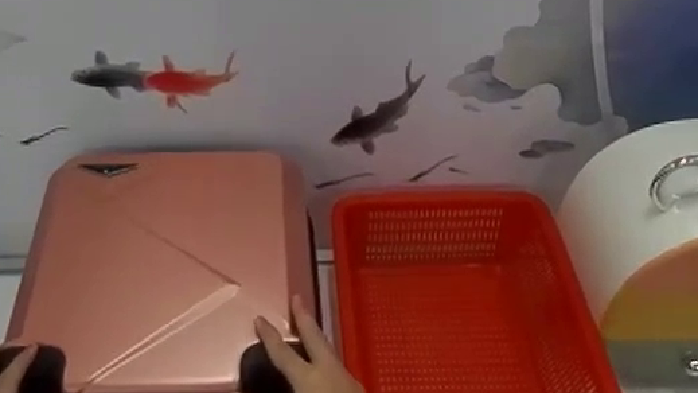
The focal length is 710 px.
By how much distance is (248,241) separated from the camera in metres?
0.723

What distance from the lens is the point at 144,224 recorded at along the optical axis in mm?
722

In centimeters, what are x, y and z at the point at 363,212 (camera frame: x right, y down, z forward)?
(1.8, 2.1, 94.7)

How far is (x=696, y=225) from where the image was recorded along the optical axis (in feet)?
2.381

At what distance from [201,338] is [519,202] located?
49.3 centimetres

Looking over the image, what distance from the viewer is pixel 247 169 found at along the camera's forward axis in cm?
81.2

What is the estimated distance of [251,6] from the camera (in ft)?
2.610

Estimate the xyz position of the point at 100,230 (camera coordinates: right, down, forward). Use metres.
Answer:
(-0.255, 0.034, 0.707)

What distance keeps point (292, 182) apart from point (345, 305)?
15.2 cm

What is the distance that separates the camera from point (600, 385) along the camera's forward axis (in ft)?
2.431

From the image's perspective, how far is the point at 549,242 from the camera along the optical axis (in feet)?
2.972

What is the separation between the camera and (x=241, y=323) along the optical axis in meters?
0.647

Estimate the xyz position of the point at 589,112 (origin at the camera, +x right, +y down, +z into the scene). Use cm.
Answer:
(28.5, -9.8, 92.9)

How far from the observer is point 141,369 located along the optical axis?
1.991 feet
